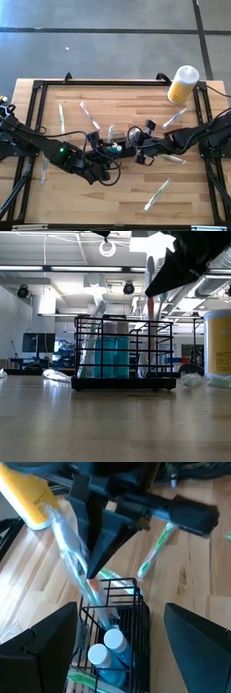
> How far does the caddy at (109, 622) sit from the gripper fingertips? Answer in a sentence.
I'd put it at 19.0cm.
